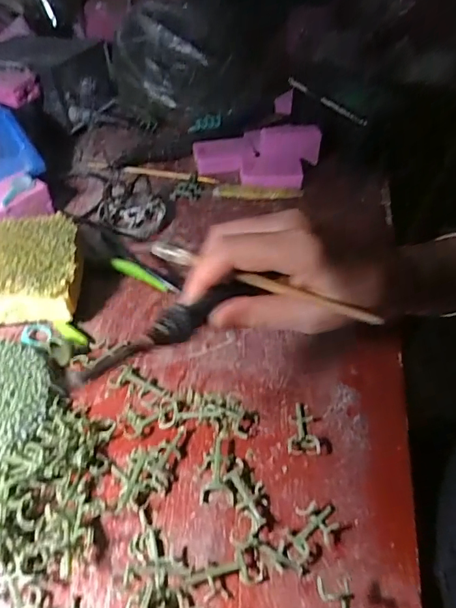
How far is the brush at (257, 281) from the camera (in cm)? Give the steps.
Edge pixels: (150, 245), (383, 324)
Actual size across the line of sight ≈ 14.7 cm
Size in pixels = √((383 − 150)² + (324 − 245)²) = 246 px
Focal length ≈ 470 px
Distance = focal length × actual size ÷ size in pixels = 470 × 14.7 ÷ 246 = 28.1 cm
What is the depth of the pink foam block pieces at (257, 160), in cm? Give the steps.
Edge pixels: (192, 150), (319, 155)
Actual size across the line of sight ≈ 14.7 cm
Size in pixels = √((319 − 192)² + (155 − 150)²) = 127 px
Distance = focal length × actual size ÷ size in pixels = 470 × 14.7 ÷ 127 = 54.4 cm
